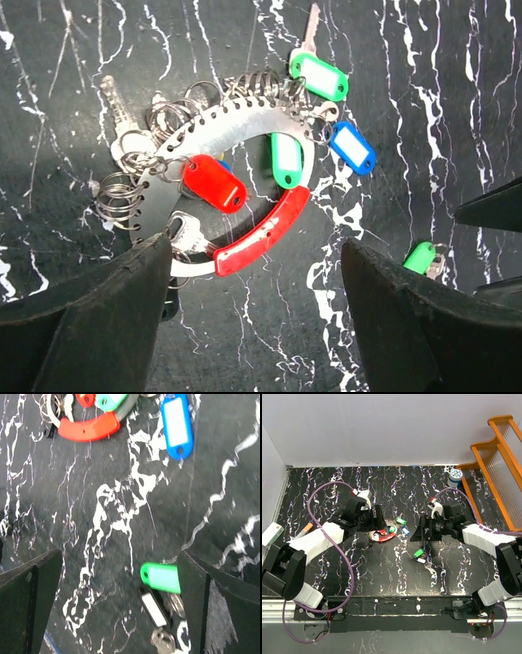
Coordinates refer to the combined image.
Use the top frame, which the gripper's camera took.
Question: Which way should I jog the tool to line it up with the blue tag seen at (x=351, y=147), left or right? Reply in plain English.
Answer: To bring the tool in line with the blue tag seen at (x=351, y=147), nudge it right.

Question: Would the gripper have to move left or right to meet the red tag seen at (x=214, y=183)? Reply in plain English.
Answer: To line up with the red tag seen at (x=214, y=183), the gripper must shift left.

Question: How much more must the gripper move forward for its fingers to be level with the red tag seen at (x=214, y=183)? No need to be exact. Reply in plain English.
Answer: The approach depth from the fingertips to the red tag seen at (x=214, y=183) is about 58 millimetres.

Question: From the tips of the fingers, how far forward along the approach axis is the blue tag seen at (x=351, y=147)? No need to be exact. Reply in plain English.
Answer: For the fingertips to be even with the blue tag seen at (x=351, y=147), the arm must advance 113 millimetres.

